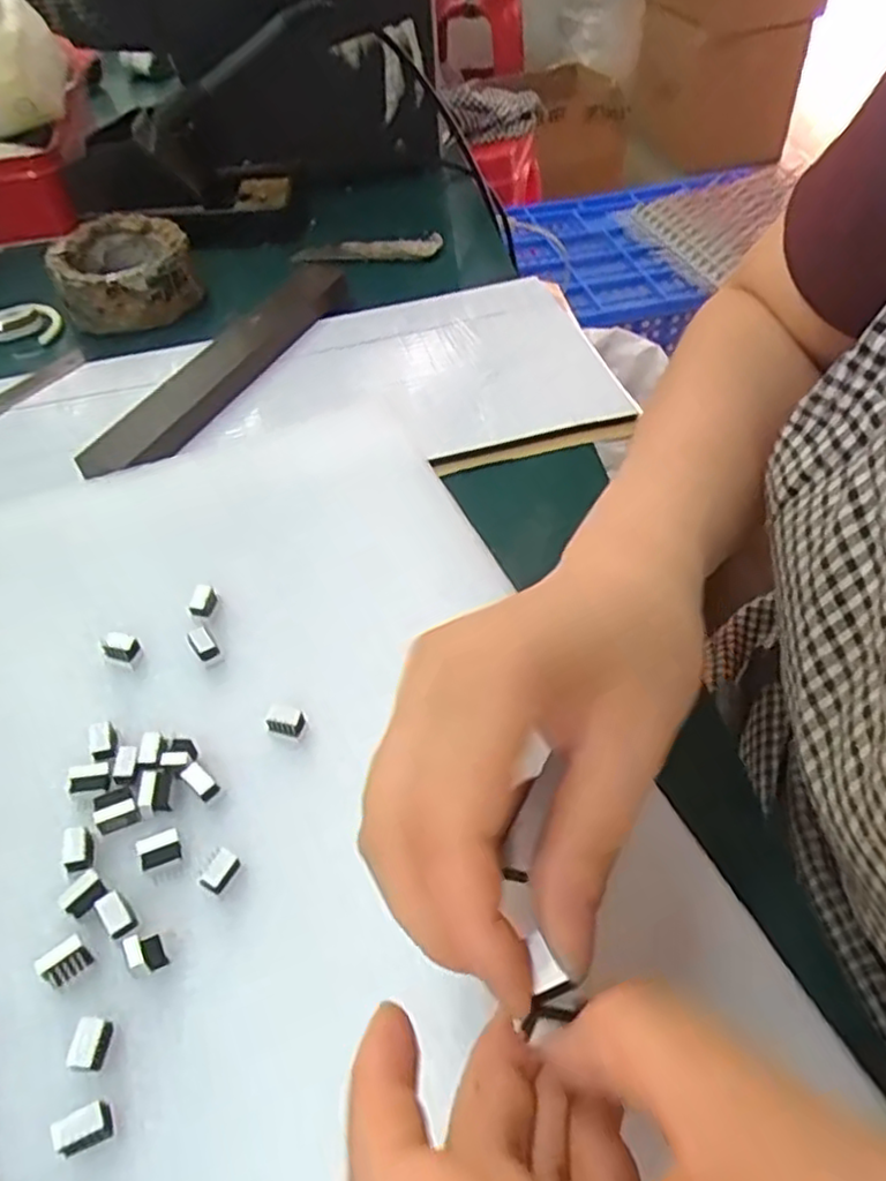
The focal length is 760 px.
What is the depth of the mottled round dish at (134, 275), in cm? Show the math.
Edge pixels: (48, 275), (198, 275)
True size ≈ 9.7 cm
Size in pixels = 198 - 48 = 150 px
Distance = focal length × true size / size in pixels = 760 × 9.7 / 150 = 49.1 cm
